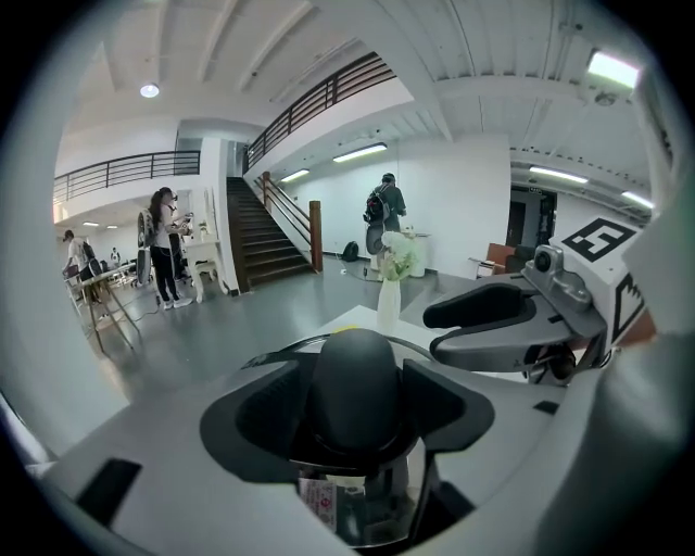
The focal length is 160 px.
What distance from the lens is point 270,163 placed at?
10.538 ft

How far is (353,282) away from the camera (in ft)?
8.500

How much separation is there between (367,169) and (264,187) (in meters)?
2.660

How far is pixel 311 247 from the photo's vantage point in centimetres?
294.1

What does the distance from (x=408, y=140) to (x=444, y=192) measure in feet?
4.128

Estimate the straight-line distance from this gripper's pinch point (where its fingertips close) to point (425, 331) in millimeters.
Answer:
573

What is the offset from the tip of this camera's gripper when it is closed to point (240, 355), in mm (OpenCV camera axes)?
(-892, 550, 1001)

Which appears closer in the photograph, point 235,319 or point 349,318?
point 349,318

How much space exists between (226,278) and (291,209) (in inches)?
89.66

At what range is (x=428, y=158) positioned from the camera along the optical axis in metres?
2.377

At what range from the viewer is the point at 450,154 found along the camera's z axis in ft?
7.020

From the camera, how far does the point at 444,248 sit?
2669 mm

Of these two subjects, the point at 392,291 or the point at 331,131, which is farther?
the point at 331,131

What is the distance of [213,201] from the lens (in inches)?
68.77

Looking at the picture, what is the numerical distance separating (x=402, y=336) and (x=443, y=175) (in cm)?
304.0

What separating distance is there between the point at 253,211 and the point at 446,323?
4520 mm

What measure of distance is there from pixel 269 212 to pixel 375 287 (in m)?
3.319

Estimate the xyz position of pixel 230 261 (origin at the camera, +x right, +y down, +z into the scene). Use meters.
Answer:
(-1.570, -0.259, 1.870)

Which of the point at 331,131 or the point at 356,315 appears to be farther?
the point at 331,131

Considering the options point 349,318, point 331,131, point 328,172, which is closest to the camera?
point 349,318

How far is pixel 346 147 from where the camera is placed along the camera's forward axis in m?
2.912

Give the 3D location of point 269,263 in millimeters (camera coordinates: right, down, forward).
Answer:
(-1383, -302, 2644)

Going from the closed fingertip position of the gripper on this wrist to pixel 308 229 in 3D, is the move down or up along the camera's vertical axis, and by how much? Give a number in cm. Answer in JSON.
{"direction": "up", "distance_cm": 100.1}

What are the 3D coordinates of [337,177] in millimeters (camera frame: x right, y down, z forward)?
(-333, -2590, 3702)

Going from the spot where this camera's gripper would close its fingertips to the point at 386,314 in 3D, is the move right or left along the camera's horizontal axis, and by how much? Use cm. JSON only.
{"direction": "right", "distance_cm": 10.5}

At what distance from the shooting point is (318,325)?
157.4 cm

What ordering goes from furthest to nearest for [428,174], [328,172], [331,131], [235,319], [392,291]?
1. [328,172]
2. [428,174]
3. [331,131]
4. [235,319]
5. [392,291]
